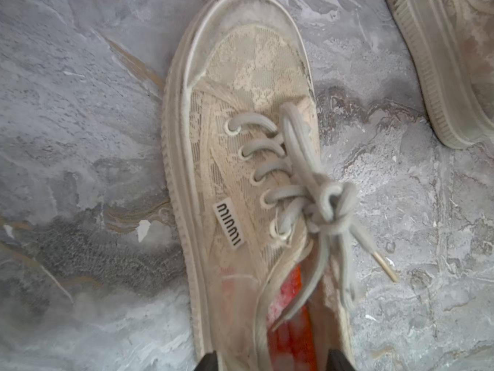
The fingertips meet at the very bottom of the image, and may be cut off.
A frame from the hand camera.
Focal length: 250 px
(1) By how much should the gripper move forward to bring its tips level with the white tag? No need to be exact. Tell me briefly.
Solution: About 52 mm.
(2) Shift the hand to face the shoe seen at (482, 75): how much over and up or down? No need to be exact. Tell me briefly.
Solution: Jog 196 mm right and 99 mm up.
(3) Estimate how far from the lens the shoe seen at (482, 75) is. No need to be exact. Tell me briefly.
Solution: Somewhere near 229 mm.
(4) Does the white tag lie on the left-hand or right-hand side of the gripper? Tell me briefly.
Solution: The white tag? left.
